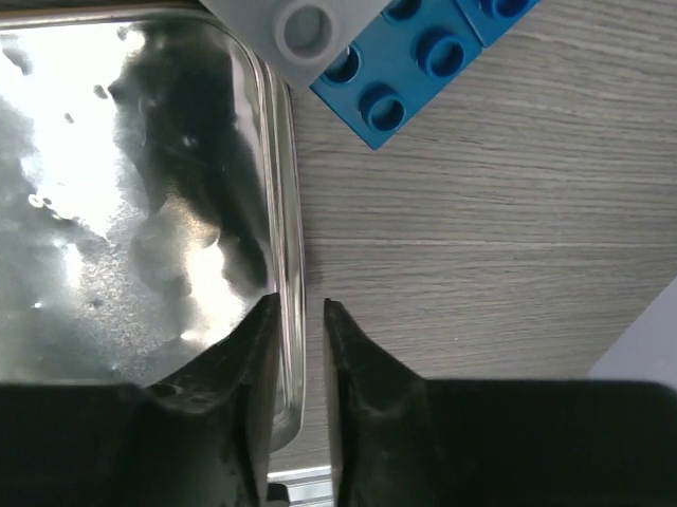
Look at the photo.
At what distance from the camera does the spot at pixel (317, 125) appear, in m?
0.122m
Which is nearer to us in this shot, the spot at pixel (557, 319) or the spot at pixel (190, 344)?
The spot at pixel (190, 344)
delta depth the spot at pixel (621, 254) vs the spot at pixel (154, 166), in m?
0.086m
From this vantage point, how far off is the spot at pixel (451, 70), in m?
0.097m
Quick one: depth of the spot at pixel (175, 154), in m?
0.114m
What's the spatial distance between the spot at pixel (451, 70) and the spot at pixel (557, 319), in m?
0.164m
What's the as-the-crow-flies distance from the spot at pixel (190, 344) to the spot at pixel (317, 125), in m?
0.090m
